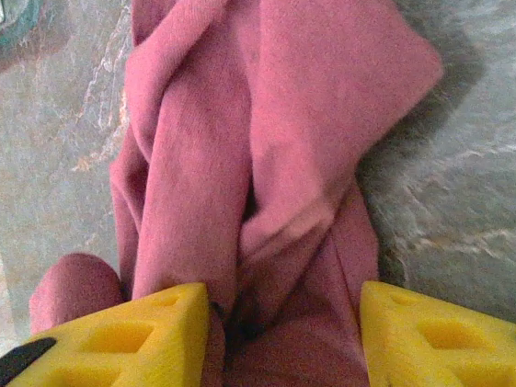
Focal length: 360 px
How far ahead of the fingertips is the shirt at (297,65), measured along the gripper's pointing direction? 12 millimeters
Is the arm lined up on the shirt at (297,65), give or take 29 millimeters? Return a boolean. False
